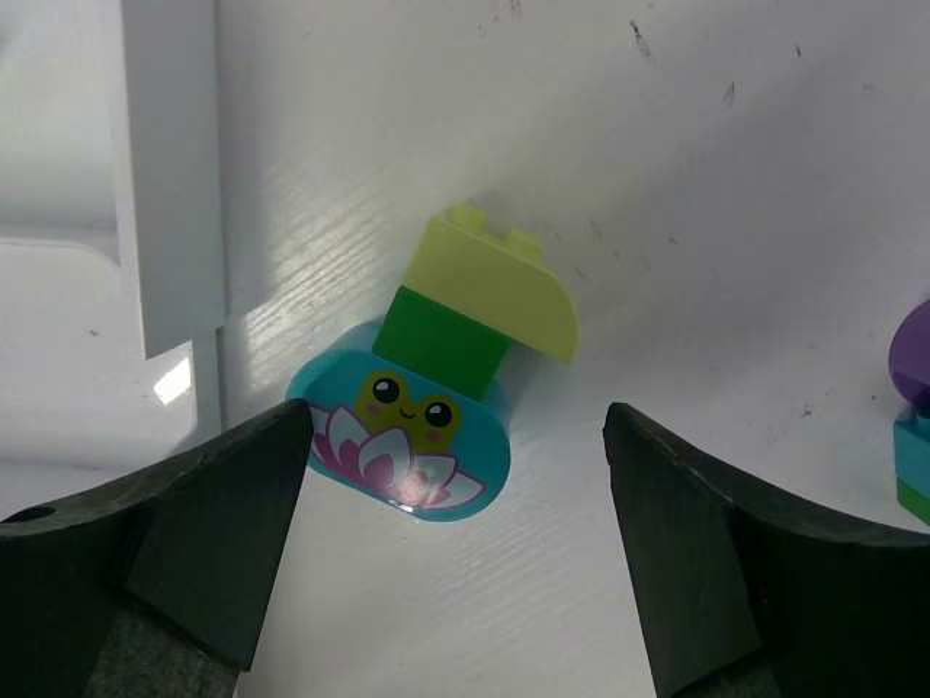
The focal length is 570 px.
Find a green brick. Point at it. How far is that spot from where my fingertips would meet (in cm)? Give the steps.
Where the fingertips would meet: at (456, 416), depth: about 14.9 cm
Green brick: at (427, 338), depth: about 14.3 cm
Ahead = object depth - fingertip depth = 14.3 - 14.9 = -0.6 cm
Right of the fingertips: about -0.7 cm
Down from the fingertips: about -2.0 cm
Total distance = sqrt(ahead^2 + right^2 + down^2) = sqrt((-0.6)^2 + (-0.7)^2 + (-2.0)^2) = 2.2 cm
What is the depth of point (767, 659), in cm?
6.9
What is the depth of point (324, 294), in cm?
17.4
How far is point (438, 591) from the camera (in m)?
0.199
